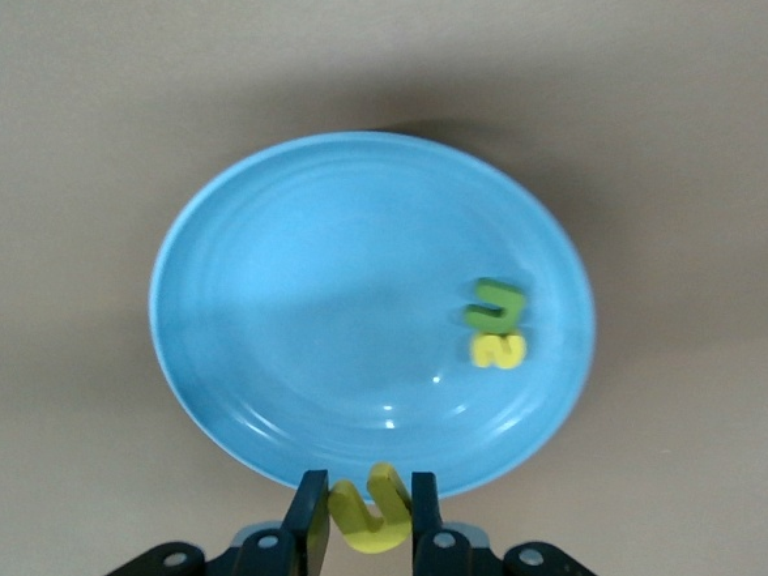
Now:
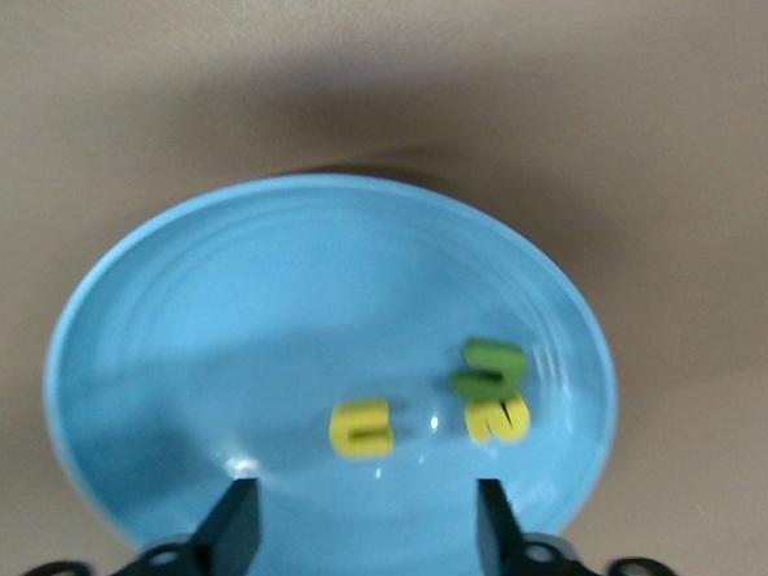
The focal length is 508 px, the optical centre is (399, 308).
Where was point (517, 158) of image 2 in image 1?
[529, 134]
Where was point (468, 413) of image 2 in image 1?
[474, 343]
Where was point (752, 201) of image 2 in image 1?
[720, 182]
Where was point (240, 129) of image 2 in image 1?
[315, 97]
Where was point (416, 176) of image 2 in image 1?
[448, 143]
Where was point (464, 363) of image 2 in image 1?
[474, 299]
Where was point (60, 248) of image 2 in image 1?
[167, 182]
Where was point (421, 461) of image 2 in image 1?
[437, 382]
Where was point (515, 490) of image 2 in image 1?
[509, 412]
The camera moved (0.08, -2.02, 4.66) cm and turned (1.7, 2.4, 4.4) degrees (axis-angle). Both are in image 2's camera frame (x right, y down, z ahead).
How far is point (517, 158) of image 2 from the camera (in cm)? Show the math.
Same point in image 1: (529, 134)
Lens distortion: small
Corrected for the turn = (529, 134) rotated by (-1.7, -2.4, -4.4) degrees = (493, 144)
Parallax in x = 493 - 517 = -24 px
Pixels from centre = 493 - 399 = 94 px
Depth = (focal length * move right - pixels from centre * move ahead) / parallax = (508 * 0.08 - 94 * 4.66) / (-24) = (40.64 - 438.04) / (-24) = -397.4 / (-24) = 16.6 cm
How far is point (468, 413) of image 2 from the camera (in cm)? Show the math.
Same point in image 1: (474, 343)
Lens distortion: small
Corrected for the turn = (474, 343) rotated by (-1.7, -2.4, -4.4) degrees = (456, 353)
Parallax in y = 353 - 413 = -60 px
Pixels from centre = 353 - 308 = 45 px
Depth = (focal length * move down - pixels from centre * move ahead) / parallax = (508 * (-2.02) - 45 * 4.66) / (-60) = (-1026.16 - 209.7) / (-60) = -1235.86 / (-60) = 20.6 cm
